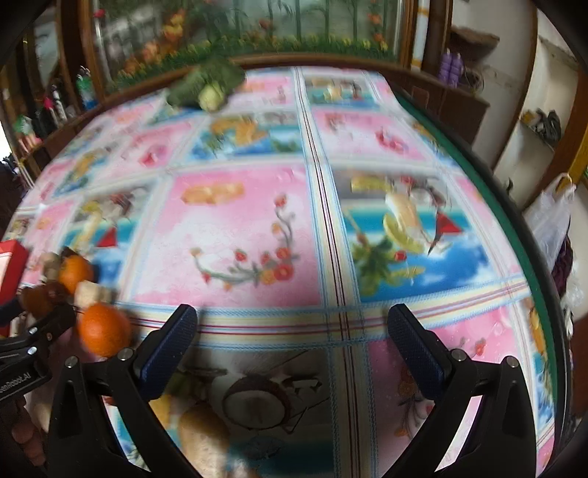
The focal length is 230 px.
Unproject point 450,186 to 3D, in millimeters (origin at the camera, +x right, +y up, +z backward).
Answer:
(165, 58, -187)

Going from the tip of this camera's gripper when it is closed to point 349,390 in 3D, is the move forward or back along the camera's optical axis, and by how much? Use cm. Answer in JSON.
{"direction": "back", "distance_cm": 3.6}

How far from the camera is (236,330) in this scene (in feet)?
0.371

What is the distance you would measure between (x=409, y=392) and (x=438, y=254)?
0.098 metres

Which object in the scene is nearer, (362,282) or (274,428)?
(274,428)

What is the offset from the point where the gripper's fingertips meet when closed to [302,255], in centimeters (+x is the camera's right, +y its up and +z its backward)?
(0.6, 2.9, -1.2)

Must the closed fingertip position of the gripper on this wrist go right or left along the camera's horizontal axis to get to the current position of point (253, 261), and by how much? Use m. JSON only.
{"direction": "left", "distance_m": 0.025}

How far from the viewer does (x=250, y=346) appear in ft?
0.354

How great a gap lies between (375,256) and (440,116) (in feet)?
4.307

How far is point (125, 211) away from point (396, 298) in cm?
23.0

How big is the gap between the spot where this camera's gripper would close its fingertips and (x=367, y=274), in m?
0.049

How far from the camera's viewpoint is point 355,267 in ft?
0.443

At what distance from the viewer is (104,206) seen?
17.5 centimetres

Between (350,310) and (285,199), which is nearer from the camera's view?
(350,310)

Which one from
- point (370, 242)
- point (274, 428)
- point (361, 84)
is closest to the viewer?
point (274, 428)

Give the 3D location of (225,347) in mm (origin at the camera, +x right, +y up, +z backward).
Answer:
(-35, -55, -107)

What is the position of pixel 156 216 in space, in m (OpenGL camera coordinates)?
(-0.111, 0.022, -0.163)

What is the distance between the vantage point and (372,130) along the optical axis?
0.819ft

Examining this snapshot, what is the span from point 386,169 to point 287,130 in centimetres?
12.3

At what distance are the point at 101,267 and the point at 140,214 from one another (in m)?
0.059

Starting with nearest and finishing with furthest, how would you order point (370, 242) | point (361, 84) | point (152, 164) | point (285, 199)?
1. point (370, 242)
2. point (285, 199)
3. point (152, 164)
4. point (361, 84)

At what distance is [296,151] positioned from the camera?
0.212 metres

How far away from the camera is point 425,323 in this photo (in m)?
0.111

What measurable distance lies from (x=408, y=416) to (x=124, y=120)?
60.5cm

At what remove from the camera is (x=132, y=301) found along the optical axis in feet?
0.392

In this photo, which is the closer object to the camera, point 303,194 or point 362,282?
point 362,282

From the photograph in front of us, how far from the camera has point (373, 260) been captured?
138mm
